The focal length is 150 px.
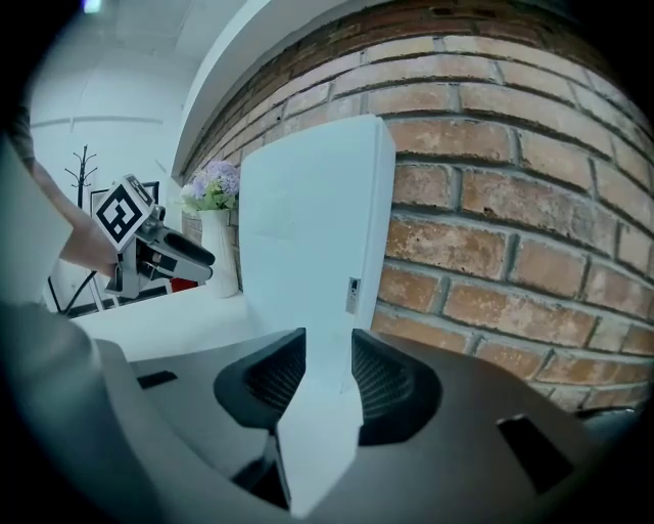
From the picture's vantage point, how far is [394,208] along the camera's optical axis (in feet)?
0.557

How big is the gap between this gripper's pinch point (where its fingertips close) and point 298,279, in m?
0.083

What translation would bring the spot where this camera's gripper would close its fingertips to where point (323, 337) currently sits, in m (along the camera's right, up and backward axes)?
(0.001, -0.044, -0.067)

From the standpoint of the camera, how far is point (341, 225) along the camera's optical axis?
13.7cm

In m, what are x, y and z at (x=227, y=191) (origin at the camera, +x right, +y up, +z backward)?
(-0.219, 0.139, -0.286)

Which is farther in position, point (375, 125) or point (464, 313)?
point (464, 313)

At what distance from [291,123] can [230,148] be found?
33.4 centimetres

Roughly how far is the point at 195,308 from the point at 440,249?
1.696ft

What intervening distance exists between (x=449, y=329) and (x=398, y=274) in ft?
0.307

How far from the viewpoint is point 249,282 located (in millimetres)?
261

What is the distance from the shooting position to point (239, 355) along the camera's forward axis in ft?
0.204

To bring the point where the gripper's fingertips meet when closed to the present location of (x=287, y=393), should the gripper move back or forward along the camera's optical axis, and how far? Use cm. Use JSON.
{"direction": "back", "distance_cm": 2.4}

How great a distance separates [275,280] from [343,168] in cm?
16.5

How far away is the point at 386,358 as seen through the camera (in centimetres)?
7.0

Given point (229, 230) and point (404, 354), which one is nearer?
point (404, 354)

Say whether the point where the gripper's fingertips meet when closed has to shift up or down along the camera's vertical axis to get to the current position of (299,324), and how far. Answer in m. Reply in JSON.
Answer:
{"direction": "down", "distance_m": 0.038}

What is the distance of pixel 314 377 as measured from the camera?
202 mm

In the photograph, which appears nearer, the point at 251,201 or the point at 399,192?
the point at 399,192

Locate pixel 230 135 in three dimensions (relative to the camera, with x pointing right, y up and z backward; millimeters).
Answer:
(-353, 435, -417)

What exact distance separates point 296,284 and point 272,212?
0.097m

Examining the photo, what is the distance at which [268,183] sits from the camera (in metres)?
0.185

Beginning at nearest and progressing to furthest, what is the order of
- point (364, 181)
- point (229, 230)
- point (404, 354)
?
point (404, 354), point (364, 181), point (229, 230)

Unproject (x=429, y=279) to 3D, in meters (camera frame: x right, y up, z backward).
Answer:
(0.116, -0.027, -0.158)

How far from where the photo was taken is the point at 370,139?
10.7 centimetres

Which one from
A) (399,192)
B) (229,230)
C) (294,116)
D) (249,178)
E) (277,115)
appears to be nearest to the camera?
(399,192)

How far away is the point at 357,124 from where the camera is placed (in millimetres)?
109

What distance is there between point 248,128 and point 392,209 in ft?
1.531
